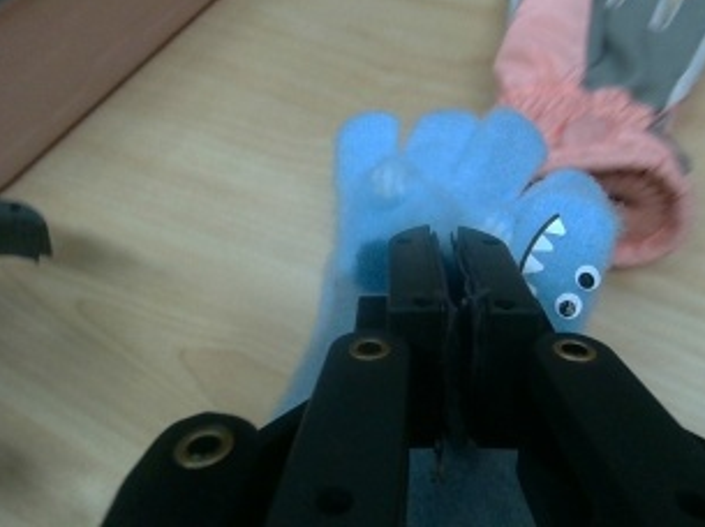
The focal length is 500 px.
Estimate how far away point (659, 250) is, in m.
0.194
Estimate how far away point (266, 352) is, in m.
0.205
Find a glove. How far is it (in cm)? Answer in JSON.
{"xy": [602, 58], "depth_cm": 23.4}
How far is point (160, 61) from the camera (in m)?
0.316
